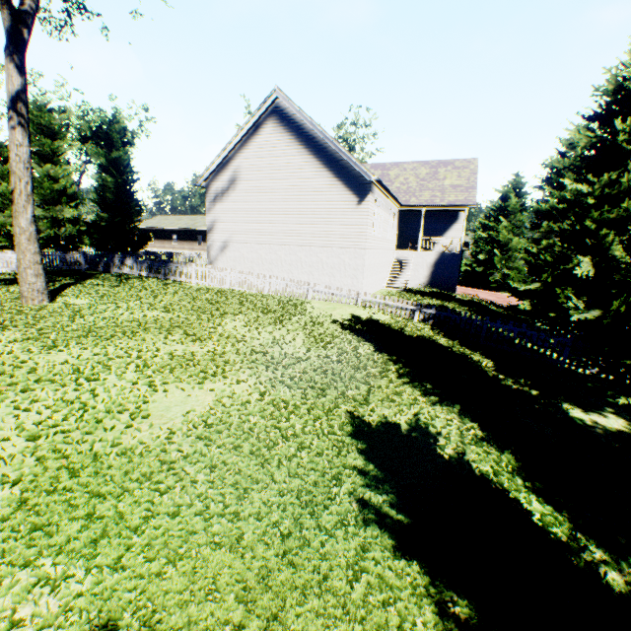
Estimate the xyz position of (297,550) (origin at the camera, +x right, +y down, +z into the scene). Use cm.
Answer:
(-20, 255, 342)

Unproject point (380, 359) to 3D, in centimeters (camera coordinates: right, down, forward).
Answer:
(183, 124, 894)

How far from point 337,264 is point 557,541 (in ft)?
46.7

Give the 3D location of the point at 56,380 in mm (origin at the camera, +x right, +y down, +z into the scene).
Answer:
(-4951, 1235, 6035)

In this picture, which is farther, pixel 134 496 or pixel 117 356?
pixel 117 356

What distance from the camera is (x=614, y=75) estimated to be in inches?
424

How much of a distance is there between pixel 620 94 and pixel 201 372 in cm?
1749

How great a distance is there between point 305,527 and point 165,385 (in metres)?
3.93

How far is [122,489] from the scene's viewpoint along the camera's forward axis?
375 centimetres

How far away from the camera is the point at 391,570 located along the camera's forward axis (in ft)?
11.2

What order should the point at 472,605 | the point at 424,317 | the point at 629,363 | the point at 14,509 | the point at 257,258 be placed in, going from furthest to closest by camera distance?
the point at 257,258
the point at 424,317
the point at 629,363
the point at 14,509
the point at 472,605

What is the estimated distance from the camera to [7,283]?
623 inches

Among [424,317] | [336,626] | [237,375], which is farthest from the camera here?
[424,317]

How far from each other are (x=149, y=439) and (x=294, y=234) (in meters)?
14.5

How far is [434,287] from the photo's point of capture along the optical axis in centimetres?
2484

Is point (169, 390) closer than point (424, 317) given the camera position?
Yes

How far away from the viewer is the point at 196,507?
12.1 ft

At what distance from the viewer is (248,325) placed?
10.4 meters

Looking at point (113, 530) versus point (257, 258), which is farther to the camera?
point (257, 258)

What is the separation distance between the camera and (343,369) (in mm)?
8039

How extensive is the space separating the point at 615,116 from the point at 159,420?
17374mm

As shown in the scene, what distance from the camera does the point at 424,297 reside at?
18.2 meters

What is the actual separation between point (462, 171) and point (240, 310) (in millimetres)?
23030
